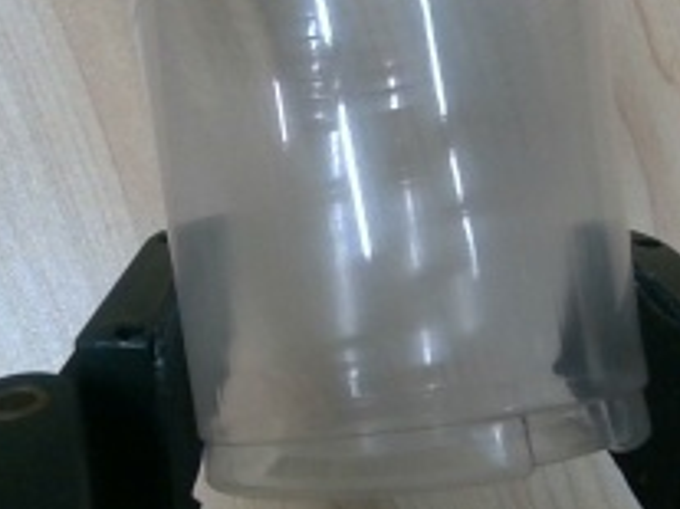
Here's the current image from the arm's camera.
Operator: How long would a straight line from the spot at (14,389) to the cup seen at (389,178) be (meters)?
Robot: approximately 0.04 m
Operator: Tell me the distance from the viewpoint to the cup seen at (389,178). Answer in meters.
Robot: approximately 0.07 m
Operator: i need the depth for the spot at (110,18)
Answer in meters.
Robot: approximately 0.17 m
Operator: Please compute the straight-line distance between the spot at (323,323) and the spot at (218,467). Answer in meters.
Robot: approximately 0.02 m
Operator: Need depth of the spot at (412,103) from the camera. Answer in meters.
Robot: approximately 0.07 m
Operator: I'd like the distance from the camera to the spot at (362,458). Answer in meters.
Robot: approximately 0.07 m
